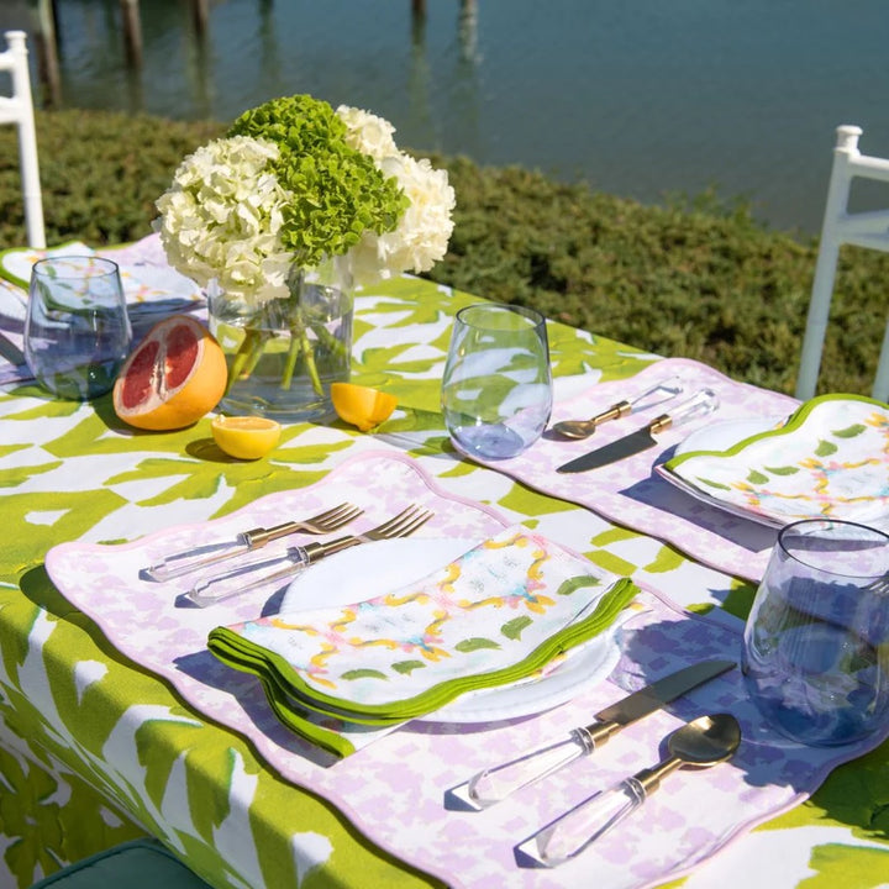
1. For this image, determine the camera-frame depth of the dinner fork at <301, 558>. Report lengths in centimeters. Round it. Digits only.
131
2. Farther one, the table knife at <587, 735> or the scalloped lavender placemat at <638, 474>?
scalloped lavender placemat
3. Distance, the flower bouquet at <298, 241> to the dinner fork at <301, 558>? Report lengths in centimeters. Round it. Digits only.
29
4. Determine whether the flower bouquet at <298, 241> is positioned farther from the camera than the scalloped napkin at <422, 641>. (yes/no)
Yes
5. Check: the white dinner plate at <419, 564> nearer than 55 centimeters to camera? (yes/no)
No
